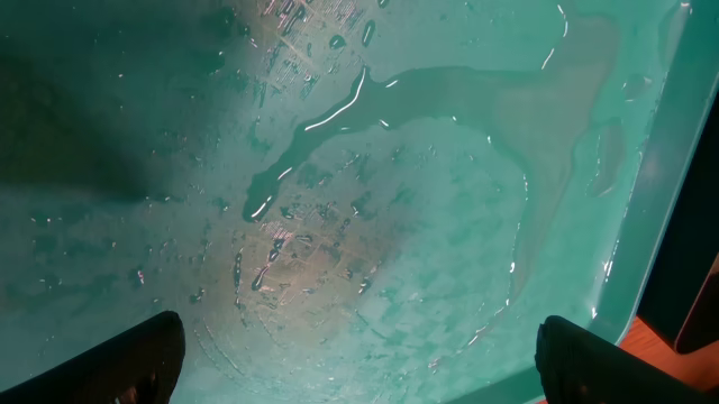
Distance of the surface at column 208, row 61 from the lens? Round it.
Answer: 4 inches.
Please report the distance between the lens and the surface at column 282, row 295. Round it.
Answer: 6 inches.
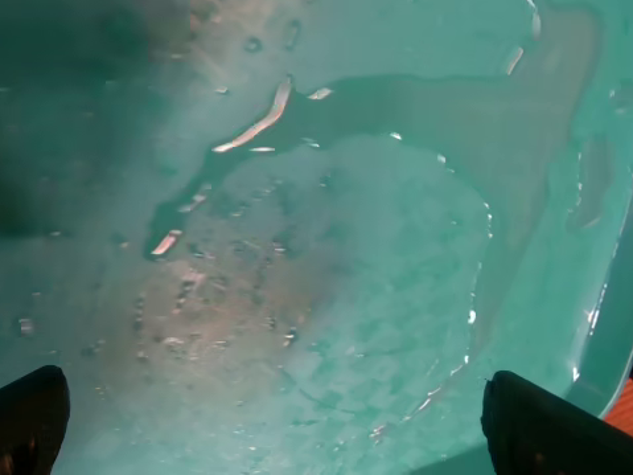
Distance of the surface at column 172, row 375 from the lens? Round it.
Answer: 6 inches.
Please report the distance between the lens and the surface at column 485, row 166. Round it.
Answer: 6 inches.
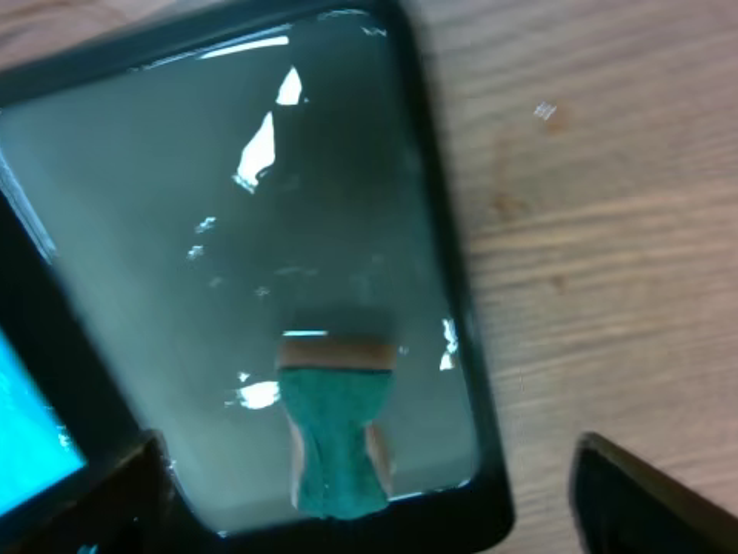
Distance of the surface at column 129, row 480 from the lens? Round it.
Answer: 3 inches.
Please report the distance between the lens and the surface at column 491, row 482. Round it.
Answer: 11 inches.
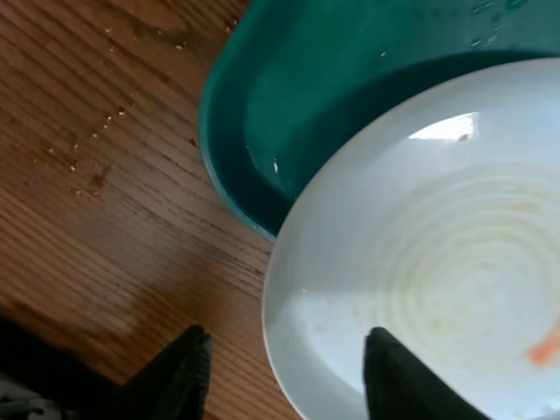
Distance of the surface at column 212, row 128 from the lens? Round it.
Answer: 6 inches.
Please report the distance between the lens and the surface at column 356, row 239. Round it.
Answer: 6 inches.
